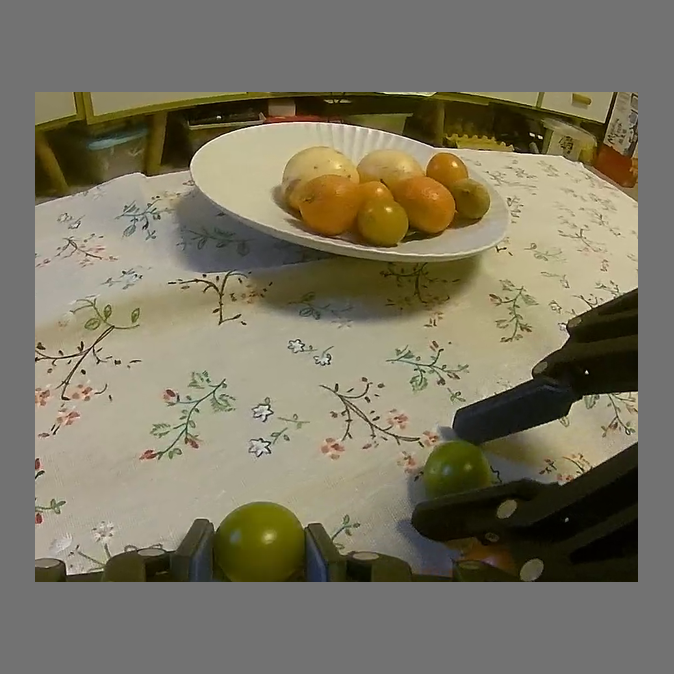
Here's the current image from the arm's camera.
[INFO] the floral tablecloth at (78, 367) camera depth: 205 millimetres
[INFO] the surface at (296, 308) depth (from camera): 263 millimetres
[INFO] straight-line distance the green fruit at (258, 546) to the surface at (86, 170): 1189 millimetres
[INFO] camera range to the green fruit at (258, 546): 131 millimetres
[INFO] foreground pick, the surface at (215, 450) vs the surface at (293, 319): The surface at (215, 450)
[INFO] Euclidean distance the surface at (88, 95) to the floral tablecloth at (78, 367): 951 millimetres
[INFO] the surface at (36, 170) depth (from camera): 965 millimetres
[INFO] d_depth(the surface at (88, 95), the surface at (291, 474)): 681 millimetres
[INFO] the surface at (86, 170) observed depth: 1044 millimetres
